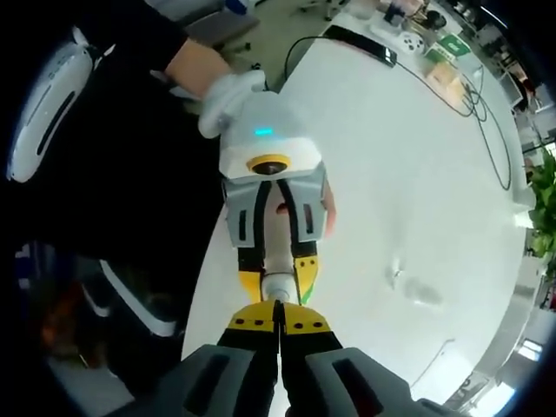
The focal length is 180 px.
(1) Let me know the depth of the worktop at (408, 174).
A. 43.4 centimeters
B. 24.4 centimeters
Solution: B. 24.4 centimeters
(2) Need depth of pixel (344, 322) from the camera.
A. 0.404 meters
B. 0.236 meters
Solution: B. 0.236 meters
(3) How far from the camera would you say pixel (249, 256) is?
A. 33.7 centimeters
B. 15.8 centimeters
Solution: B. 15.8 centimeters
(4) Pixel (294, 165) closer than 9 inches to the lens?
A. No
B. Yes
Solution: B. Yes
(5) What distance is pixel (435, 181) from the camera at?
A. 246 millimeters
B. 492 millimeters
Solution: A. 246 millimeters
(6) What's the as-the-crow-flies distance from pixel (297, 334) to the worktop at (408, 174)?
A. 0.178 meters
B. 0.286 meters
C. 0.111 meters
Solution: B. 0.286 meters
